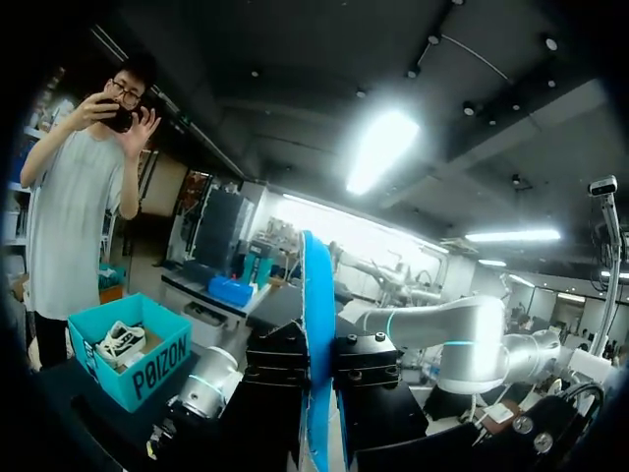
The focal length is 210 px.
Input: Give me the range from the camera to pixel (x=408, y=227). I need it in centimetres. No need to be exact. Leave out the unit.
Output: 461
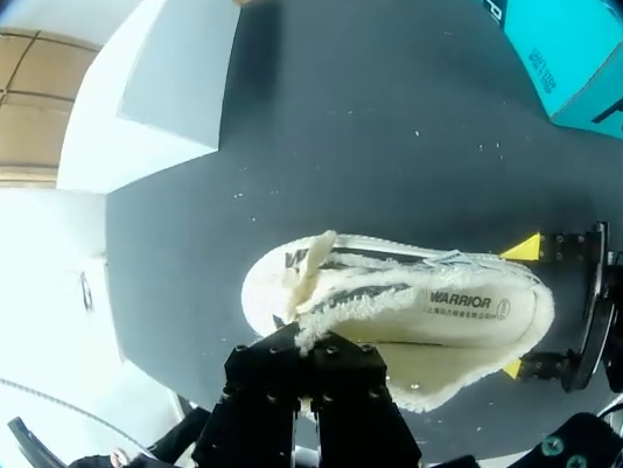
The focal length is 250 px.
Input: Give me the range from the camera to pixel (x=118, y=318). I need it in centimetres. No need to be exact. Leave out the unit.
Output: 40
